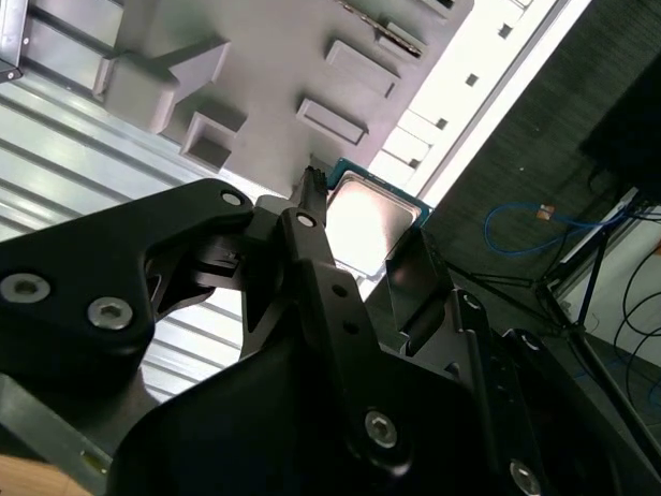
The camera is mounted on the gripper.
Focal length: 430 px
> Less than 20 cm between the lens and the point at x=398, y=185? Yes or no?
No.
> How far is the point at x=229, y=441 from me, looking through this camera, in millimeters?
60 mm.
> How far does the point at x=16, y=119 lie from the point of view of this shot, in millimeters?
357 mm.
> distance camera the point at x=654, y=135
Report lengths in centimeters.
104.3 cm.
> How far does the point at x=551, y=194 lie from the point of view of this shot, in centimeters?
128.8 cm.
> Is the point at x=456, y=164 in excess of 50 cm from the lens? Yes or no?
No.
